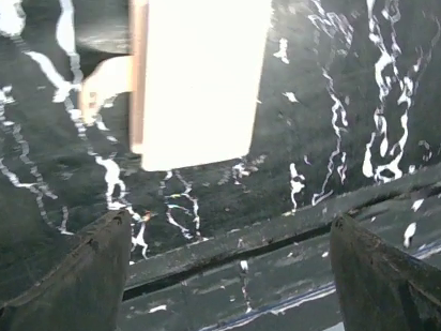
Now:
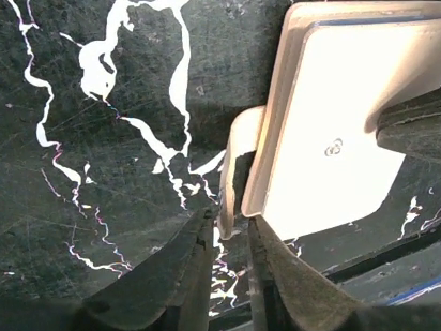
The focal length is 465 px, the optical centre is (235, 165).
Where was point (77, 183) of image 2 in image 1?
[0, 102]
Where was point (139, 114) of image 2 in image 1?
[41, 50]
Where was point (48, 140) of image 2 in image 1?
out of view
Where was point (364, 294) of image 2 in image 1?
[281, 277]
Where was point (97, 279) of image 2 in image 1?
[21, 197]
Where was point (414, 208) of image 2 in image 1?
[297, 177]
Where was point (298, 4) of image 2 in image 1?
out of view
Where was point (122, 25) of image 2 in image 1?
out of view
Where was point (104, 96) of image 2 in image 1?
[15, 35]
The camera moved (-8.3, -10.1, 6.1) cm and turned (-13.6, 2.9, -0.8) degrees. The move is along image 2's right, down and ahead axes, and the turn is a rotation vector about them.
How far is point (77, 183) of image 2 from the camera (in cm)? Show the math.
Same point in image 1: (0, 102)
Lens distortion: small
Without the rotation = (0, 102) rotated by (13.6, -2.9, 0.8) degrees = (-45, -24)
Parallax in y = -24 - 183 = -207 px
Pixels from centre = -24 - 165 = -189 px
Depth = (focal length · move down - pixels from centre · move ahead) / parallax = (465 · (-10.1) - (-189) · 6.1) / (-207) = (-4696.5 - (-1152.9)) / (-207) = -3543.6 / (-207) = 17.1 cm
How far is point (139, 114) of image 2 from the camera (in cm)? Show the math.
Same point in image 1: (41, 50)
Lens distortion: small
Without the rotation = (41, 50) rotated by (13.6, -2.9, 0.8) degrees = (-5, -85)
Parallax in y = -85 - 114 = -199 px
Pixels from centre = -85 - 165 = -250 px
Depth = (focal length · move down - pixels from centre · move ahead) / parallax = (465 · (-10.1) - (-250) · 6.1) / (-199) = (-4696.5 - (-1525)) / (-199) = -3171.5 / (-199) = 15.9 cm
